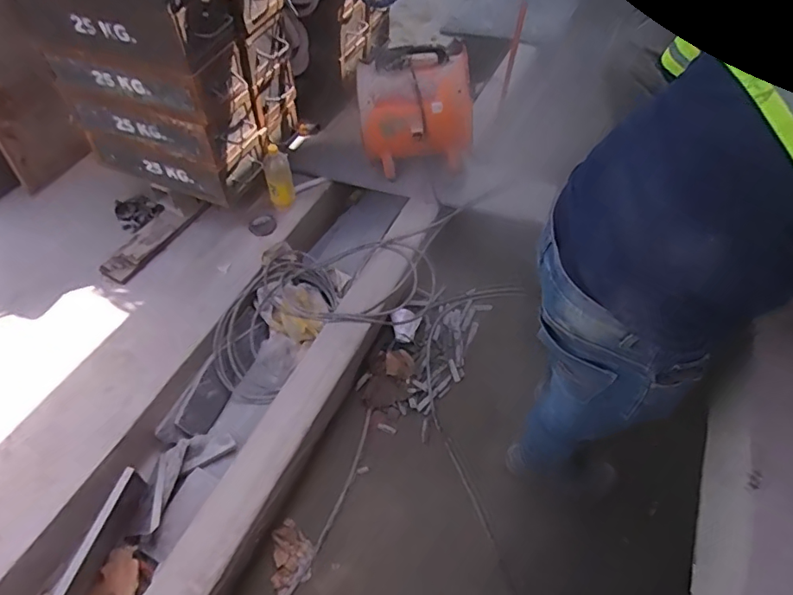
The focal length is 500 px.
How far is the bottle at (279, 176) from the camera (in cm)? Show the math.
Endpoints: (270, 143), (286, 208)
Physical span ≈ 22.3 cm
Apparent span = √((286 - 270)² + (208 - 143)²) = 67 px
Distance = focal length · physical span / apparent span = 500 · 22.3 / 67 = 166.4 cm
